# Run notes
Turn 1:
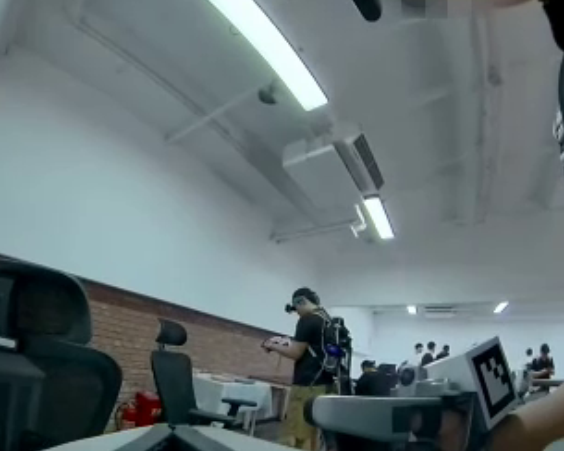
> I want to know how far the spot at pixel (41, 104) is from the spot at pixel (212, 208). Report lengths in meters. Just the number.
2.06
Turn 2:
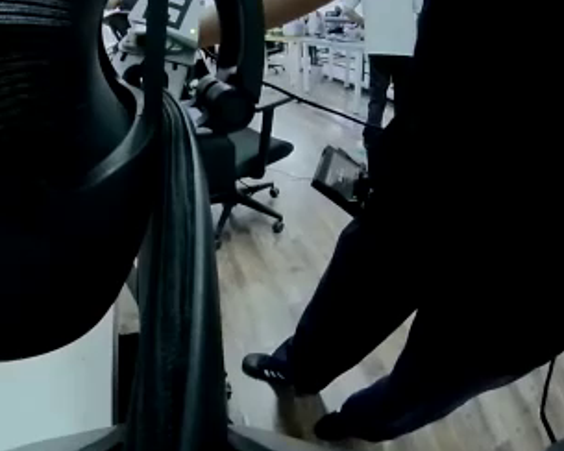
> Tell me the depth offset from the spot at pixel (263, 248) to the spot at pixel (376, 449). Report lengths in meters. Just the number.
-0.75
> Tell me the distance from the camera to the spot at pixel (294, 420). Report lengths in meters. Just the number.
0.90
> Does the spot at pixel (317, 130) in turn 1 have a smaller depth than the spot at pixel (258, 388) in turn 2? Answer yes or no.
no
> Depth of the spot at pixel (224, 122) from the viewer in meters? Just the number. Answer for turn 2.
0.40
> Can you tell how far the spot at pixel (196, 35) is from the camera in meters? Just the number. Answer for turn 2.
0.36
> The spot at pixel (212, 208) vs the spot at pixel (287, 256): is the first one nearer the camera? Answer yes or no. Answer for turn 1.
yes
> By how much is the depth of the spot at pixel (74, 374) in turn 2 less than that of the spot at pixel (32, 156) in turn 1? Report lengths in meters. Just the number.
1.26
